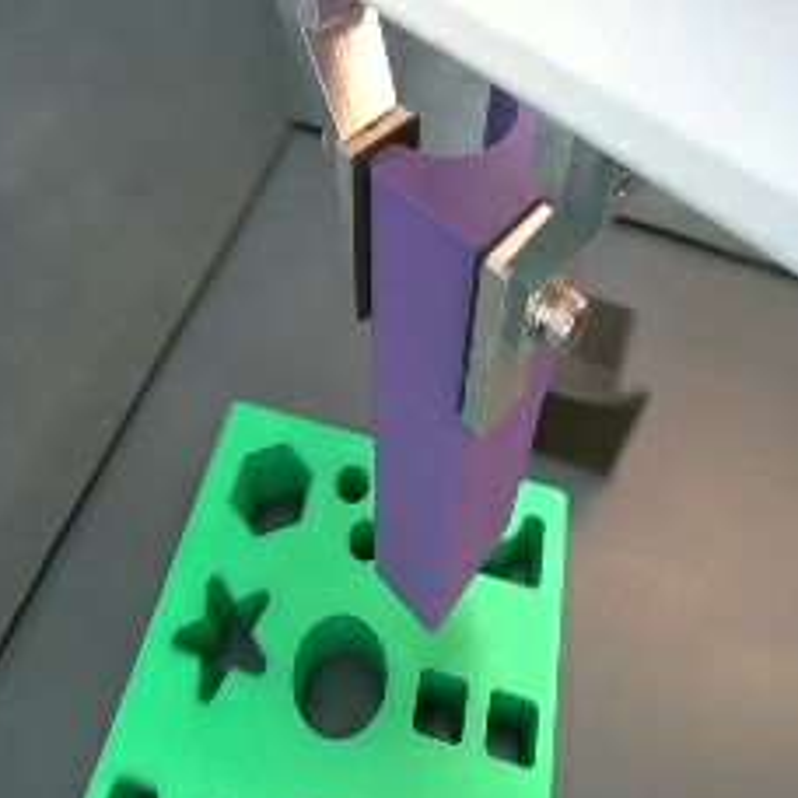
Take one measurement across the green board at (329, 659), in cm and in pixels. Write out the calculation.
Physical span ≈ 23.1 cm
Endpoints: (140, 649), (553, 672)
Span in the image = √((553 − 140)² + (672 − 649)²) = 414 px
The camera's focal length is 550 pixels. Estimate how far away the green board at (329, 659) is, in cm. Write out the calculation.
Depth = focal length × physical span ÷ span in the image = 550 × 23.1 ÷ 414 = 30.7 cm
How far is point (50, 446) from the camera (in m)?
0.37
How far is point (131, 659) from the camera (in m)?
0.35
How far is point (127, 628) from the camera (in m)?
0.36
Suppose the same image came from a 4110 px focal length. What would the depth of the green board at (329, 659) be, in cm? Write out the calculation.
Depth = focal length × physical span ÷ span in the image = 4110 × 23.1 ÷ 414 = 229.3 cm
